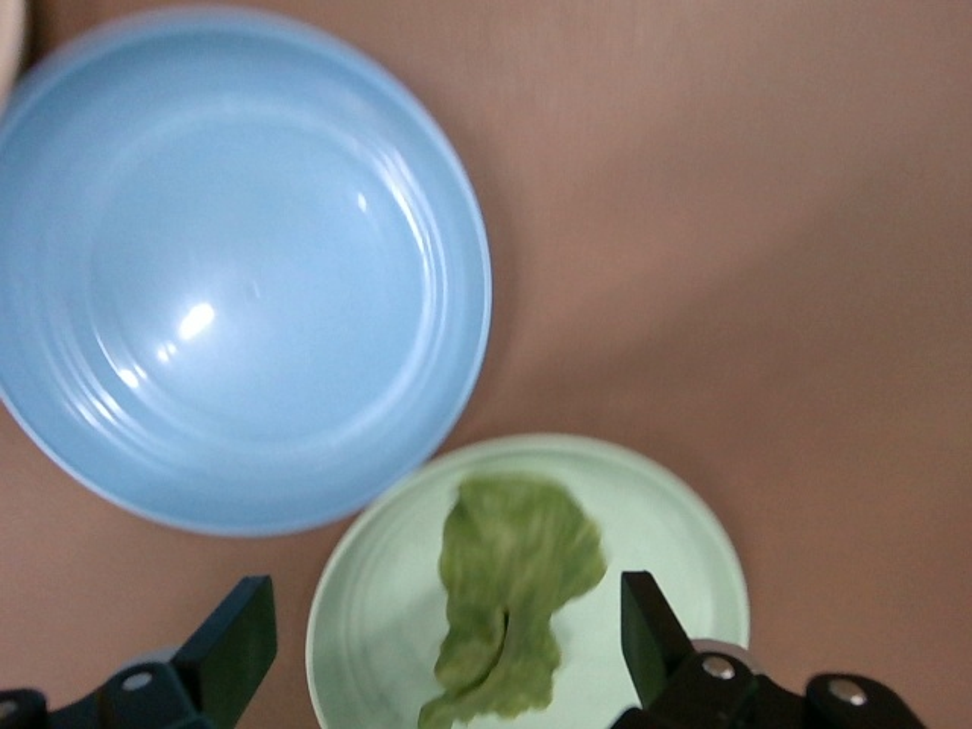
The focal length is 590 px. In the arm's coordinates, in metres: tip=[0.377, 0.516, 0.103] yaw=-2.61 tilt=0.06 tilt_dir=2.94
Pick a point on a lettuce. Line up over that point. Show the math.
Lettuce: pixel (521, 547)
Where the gripper would land: (452, 477)
Offset right in the image ≈ 0.028 m
Offset up in the image ≈ -0.031 m
Image right, in the arm's axes = (cos(yaw), sin(yaw)) = (cos(-2.61), sin(-2.61)) = (-0.862, -0.507)
Image up, in the arm's axes = (-sin(yaw), cos(yaw)) = (0.507, -0.862)
Move = offset right * image right + offset up * image up = 0.028 * (-0.862, -0.507) + (-0.031) * (0.507, -0.862) = (-0.040, 0.013) m
Goal = tip + move = (0.377, 0.516) + (-0.040, 0.013) = (0.337, 0.529) m
Length of the move = sqrt((-0.040)^2 + 0.013^2) = 0.042 m
Lined up before the move (within 0.02 m)? 0.042 >= 0.02, so no
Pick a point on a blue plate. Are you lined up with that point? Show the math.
Blue plate: pixel (245, 257)
Where the gripper would land: (452, 477)
Offset right in the image ≈ -0.084 m
Offset up in the image ≈ 0.092 m
Image right, in the arm's axes = (cos(yaw), sin(yaw)) = (cos(-2.61), sin(-2.61)) = (-0.862, -0.507)
Image up, in the arm's axes = (-sin(yaw), cos(yaw)) = (0.507, -0.862)
Move = offset right * image right + offset up * image up = -0.084 * (-0.862, -0.507) + 0.092 * (0.507, -0.862) = (0.119, -0.037) m
Goal = tip + move = (0.377, 0.516) + (0.119, -0.037) = (0.496, 0.479) m
Length of the move = sqrt(0.119^2 + (-0.037)^2) = 0.125 m
Lined up (within 0.02 m)? 0.125 >= 0.02, so no
